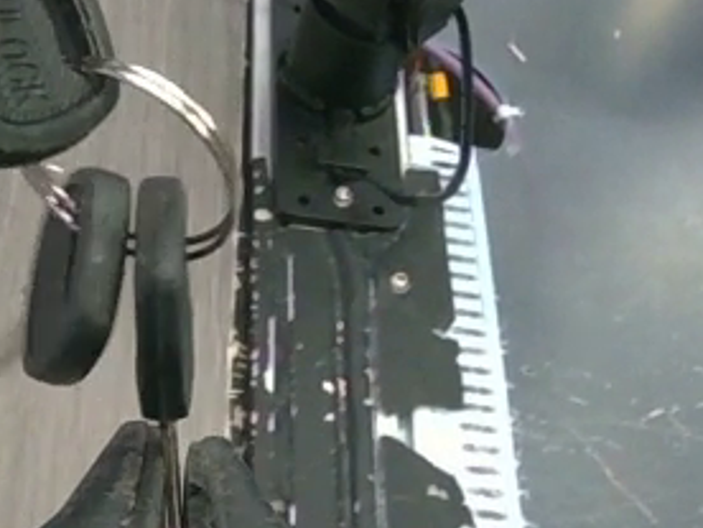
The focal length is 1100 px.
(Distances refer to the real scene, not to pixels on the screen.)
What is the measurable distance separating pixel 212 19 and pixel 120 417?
265mm

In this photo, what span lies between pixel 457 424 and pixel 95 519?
1.464 ft

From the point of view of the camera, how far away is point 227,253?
55.9 cm

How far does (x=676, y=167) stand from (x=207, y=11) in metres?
0.290

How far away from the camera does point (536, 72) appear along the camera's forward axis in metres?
0.697

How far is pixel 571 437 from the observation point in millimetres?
553

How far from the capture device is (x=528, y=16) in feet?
2.376

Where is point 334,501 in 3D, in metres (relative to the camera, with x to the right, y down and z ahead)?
(-0.009, 0.107, 0.499)

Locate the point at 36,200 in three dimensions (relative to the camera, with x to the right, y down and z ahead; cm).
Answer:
(-15.9, -3.2, 54.1)

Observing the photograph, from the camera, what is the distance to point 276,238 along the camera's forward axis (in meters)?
0.570

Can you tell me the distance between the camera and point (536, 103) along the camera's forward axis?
0.681m

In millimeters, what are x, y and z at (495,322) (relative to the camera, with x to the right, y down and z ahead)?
(71, 31, 581)

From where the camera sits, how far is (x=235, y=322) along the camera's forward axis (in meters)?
0.540

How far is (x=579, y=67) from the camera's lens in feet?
2.329

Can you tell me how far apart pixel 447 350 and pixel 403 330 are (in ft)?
0.077

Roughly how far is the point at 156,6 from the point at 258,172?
13.1 cm

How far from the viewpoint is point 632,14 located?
0.754 m
